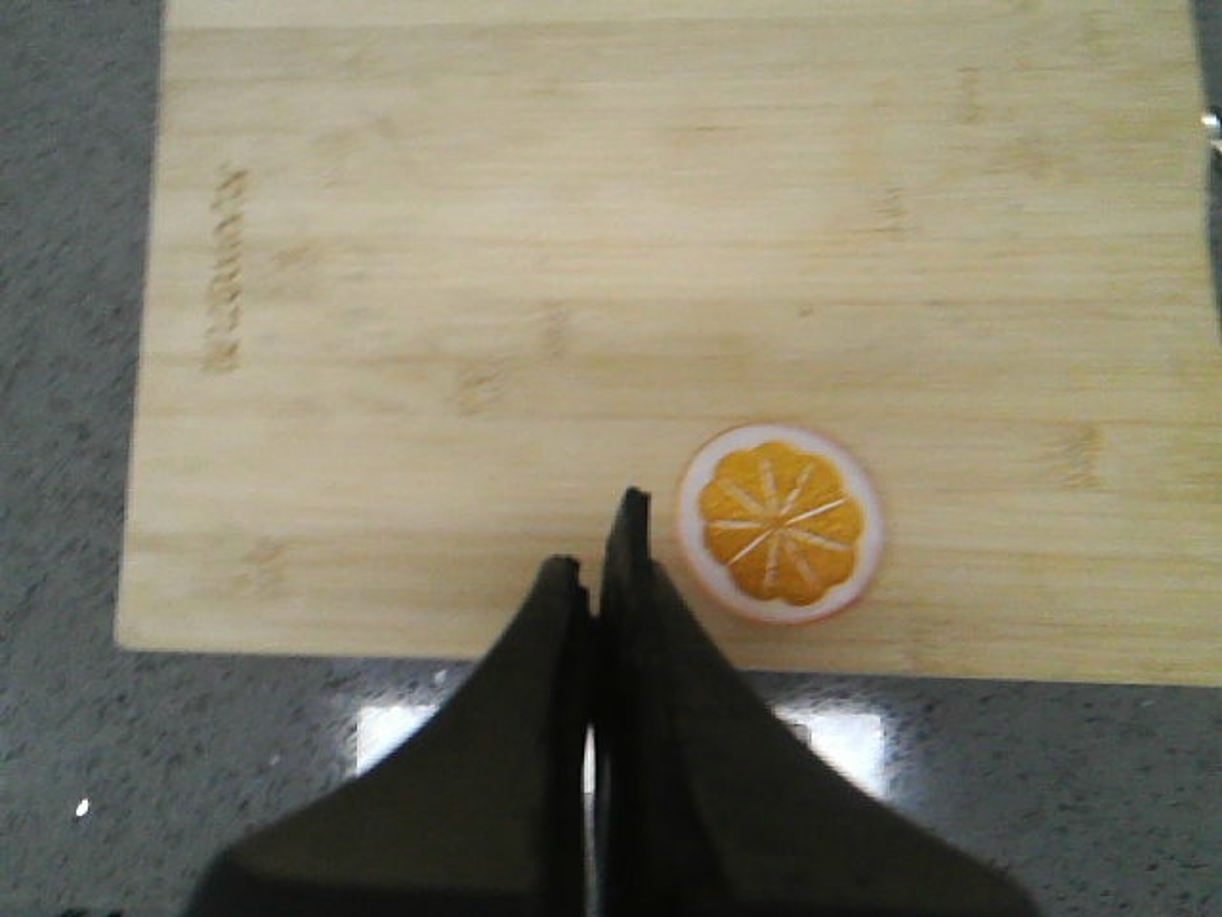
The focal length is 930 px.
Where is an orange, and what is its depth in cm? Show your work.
Position in the image: (778, 507)
Endpoints: (680, 523), (879, 523)
Size in the image = 879 − 680 = 199 px
Real size ≈ 5.7 cm
Depth = focal length × real size ÷ size in the image = 930 × 5.7 ÷ 199 = 26.6 cm
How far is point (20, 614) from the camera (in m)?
0.30
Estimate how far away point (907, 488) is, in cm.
27.4
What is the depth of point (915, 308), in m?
0.28
